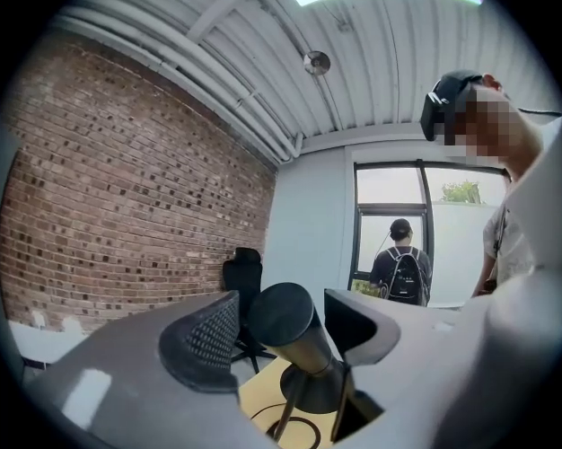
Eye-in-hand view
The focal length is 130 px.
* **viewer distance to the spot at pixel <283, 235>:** 1.8 meters
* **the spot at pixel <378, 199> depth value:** 1.6 meters
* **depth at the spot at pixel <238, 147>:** 1.5 meters
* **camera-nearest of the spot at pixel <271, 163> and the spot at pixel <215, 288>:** The spot at pixel <215, 288>
